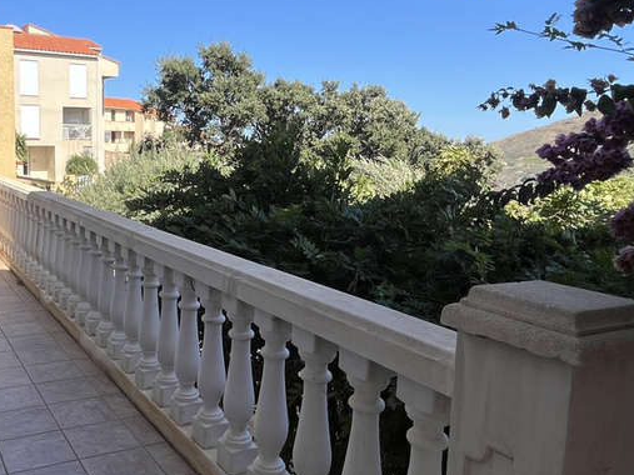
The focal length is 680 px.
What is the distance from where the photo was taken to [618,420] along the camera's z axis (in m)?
1.13

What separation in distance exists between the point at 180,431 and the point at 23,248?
3.62 m

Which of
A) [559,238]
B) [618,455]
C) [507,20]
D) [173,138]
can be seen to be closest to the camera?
[618,455]

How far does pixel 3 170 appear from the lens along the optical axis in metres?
9.16

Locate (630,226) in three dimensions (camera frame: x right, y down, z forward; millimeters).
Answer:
(683, -26, 1678)

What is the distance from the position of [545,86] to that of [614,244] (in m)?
1.18

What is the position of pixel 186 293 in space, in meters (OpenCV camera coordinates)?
(-0.49, 0.21, 2.48)

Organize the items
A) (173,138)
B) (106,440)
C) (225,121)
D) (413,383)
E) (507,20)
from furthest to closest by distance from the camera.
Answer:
1. (225,121)
2. (173,138)
3. (106,440)
4. (507,20)
5. (413,383)

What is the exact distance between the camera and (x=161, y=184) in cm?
600

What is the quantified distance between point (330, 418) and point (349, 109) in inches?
723

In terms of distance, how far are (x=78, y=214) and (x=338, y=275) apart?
158cm

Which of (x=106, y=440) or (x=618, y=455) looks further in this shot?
(x=106, y=440)

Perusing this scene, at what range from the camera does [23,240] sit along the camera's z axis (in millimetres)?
5475

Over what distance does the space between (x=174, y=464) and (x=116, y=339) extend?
35.9 inches

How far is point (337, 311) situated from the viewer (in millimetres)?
1701

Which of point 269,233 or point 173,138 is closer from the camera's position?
point 269,233

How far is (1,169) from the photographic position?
30.0 ft

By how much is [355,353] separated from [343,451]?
1.17 meters

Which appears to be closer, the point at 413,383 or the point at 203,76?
the point at 413,383

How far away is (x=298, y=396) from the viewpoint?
9.35 ft

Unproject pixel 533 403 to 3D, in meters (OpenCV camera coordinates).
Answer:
(0.32, 0.25, 1.13)

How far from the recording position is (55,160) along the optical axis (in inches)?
1140

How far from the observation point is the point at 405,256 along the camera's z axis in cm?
308
